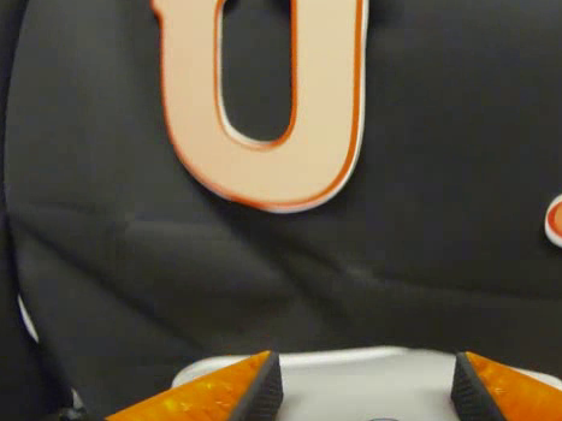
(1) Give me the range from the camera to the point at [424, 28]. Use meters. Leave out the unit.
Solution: 0.275
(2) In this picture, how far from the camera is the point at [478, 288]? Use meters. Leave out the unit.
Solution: 0.331
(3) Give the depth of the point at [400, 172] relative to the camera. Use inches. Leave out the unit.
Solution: 13.0
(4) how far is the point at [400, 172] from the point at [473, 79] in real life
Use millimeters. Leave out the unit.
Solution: 114
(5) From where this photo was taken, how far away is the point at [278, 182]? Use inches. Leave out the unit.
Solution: 15.5
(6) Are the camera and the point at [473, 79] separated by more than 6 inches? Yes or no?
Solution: yes
